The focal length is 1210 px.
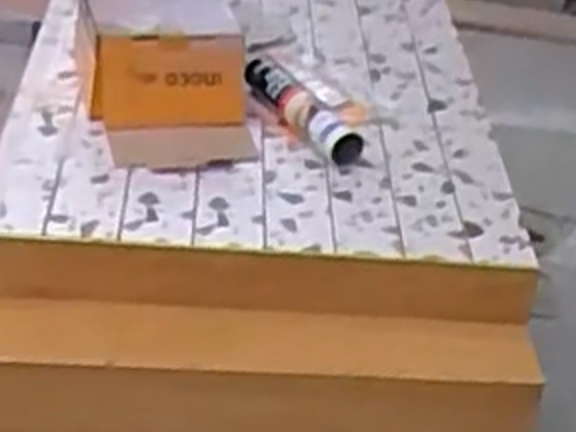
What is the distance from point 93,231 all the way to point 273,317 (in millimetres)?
207

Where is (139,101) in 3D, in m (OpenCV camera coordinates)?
(-0.175, -0.136, 1.448)

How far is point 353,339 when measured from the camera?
1283 mm

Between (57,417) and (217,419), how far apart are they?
0.518 feet

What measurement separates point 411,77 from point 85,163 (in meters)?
0.48

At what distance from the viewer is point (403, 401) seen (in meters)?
1.25

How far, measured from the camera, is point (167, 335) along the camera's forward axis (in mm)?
1304

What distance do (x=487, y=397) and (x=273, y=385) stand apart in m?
0.23

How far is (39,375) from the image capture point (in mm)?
1210

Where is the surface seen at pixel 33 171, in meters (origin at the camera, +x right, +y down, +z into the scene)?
(-0.283, -0.051, 1.378)

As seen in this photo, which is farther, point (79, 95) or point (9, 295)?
point (79, 95)

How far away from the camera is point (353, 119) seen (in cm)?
152.1

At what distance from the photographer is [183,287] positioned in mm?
1286

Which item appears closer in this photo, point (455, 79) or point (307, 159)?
point (307, 159)

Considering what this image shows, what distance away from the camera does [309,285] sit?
1.29 m

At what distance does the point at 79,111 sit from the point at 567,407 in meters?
1.10

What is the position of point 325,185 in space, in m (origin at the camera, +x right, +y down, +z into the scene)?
(0.042, -0.036, 1.384)

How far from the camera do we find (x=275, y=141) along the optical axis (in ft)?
4.78

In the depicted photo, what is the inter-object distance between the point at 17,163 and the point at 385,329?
0.45m

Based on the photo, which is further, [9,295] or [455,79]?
[455,79]

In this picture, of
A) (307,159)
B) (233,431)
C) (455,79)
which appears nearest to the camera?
(233,431)

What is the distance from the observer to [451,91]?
1.60 metres

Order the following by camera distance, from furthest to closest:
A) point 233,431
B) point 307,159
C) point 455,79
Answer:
point 455,79 > point 307,159 > point 233,431
